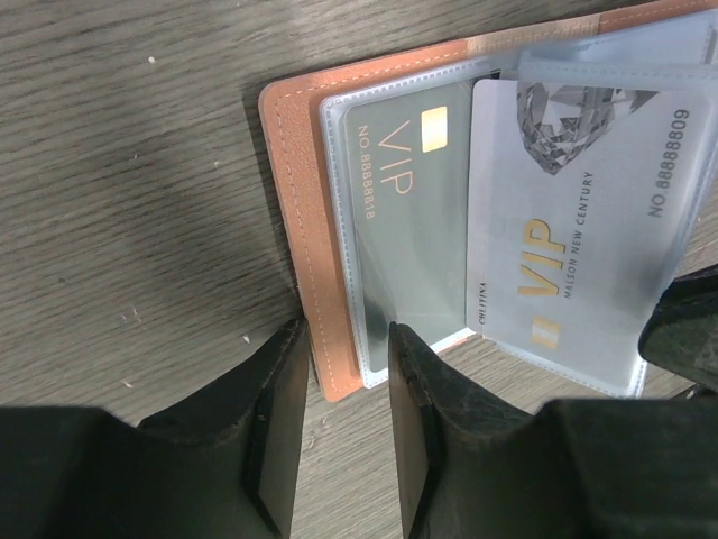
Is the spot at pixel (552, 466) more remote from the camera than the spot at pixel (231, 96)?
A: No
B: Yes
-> A
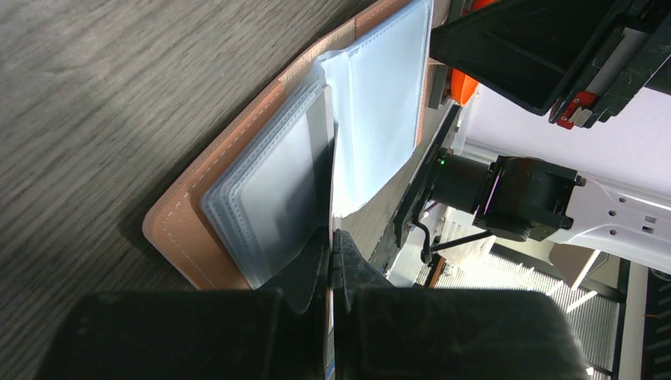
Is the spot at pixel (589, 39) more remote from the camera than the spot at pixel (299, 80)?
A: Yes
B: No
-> A
